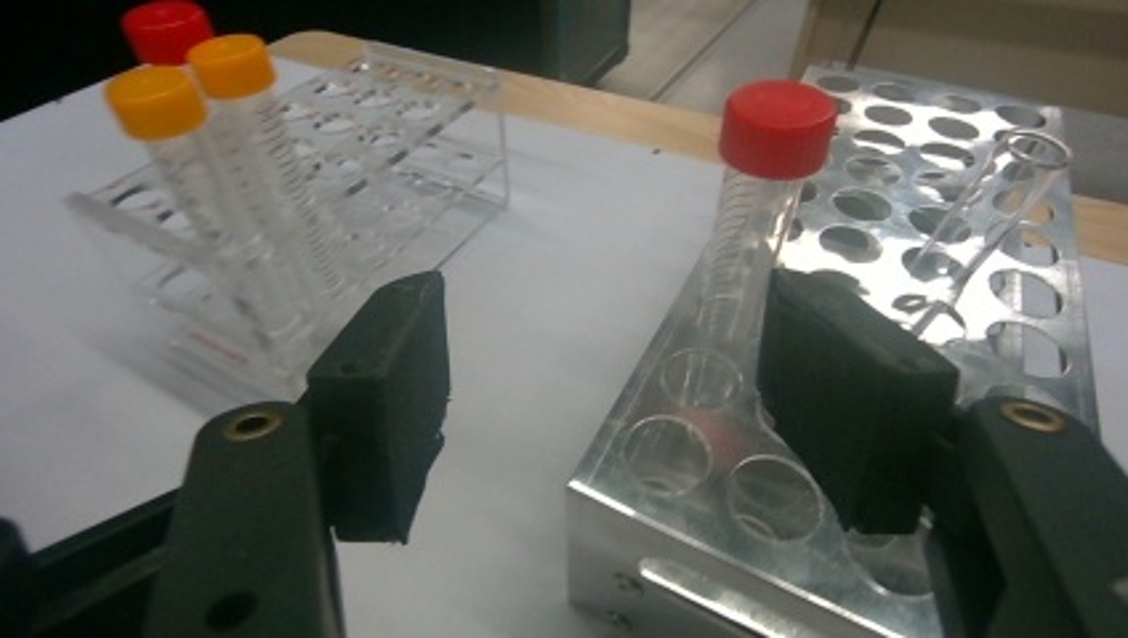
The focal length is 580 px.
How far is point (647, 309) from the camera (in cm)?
26.2
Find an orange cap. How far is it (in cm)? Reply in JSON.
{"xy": [230, 59], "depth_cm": 15.9}
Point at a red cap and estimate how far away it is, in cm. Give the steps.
Pixel: (778, 128)
Opposite edges: (723, 118), (828, 139)
Span in the image = sqrt((828 - 723)^2 + (139 - 118)^2) = 107 px
True span ≈ 2.0 cm
Depth = focal length * true span / span in the image = 580 * 2.0 / 107 = 10.8 cm
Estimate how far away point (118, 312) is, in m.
0.26
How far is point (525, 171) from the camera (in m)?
0.34
